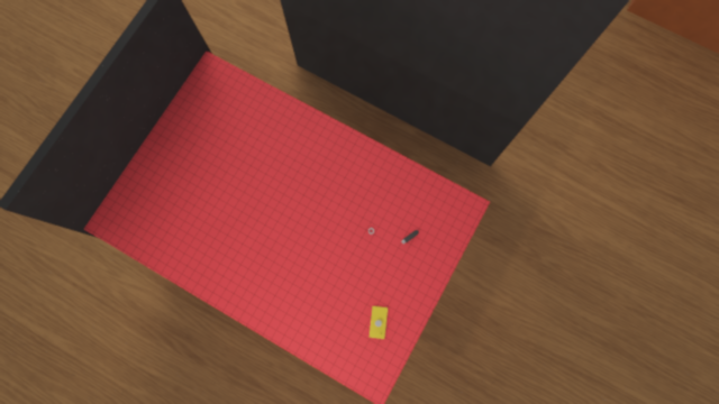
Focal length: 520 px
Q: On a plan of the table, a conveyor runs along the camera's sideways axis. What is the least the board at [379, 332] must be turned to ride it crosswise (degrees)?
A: Approx. 9°
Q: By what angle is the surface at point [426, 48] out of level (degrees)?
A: Approx. 90°
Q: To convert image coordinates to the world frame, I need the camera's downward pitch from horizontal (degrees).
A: Approx. 77°
